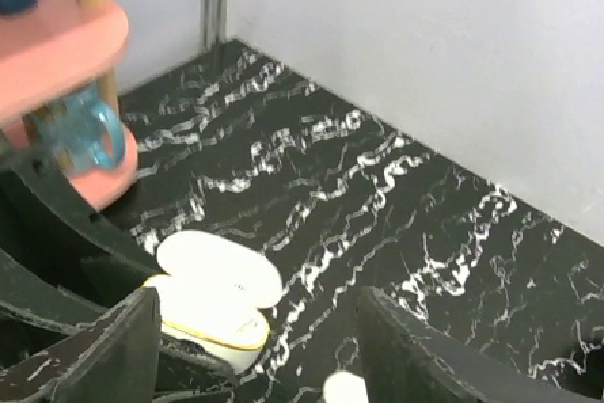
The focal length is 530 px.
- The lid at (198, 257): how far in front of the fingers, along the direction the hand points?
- Estimated 5.1 cm.
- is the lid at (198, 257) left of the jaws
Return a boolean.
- True
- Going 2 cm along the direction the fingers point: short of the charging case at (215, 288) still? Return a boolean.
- True
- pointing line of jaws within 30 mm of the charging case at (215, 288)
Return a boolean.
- False
